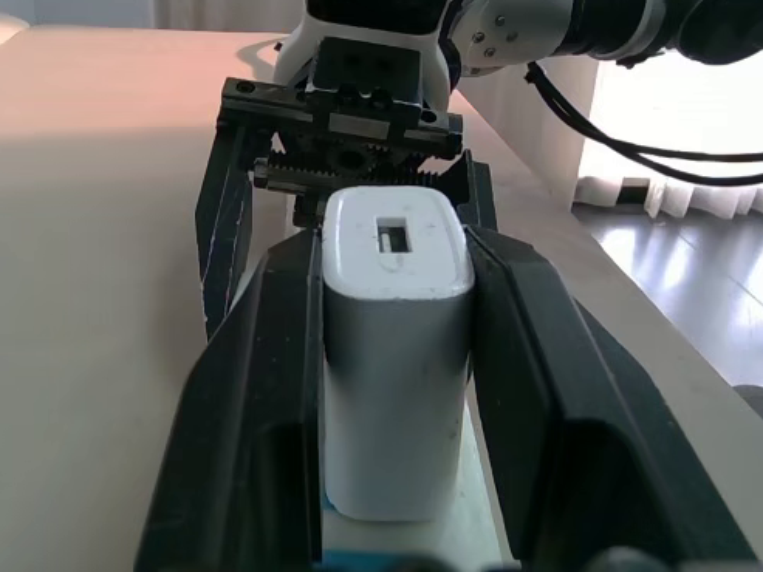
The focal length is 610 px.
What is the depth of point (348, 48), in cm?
19.0
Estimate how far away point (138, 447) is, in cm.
16.6
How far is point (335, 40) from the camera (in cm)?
19.1
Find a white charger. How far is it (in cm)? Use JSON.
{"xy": [393, 370], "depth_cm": 8.9}
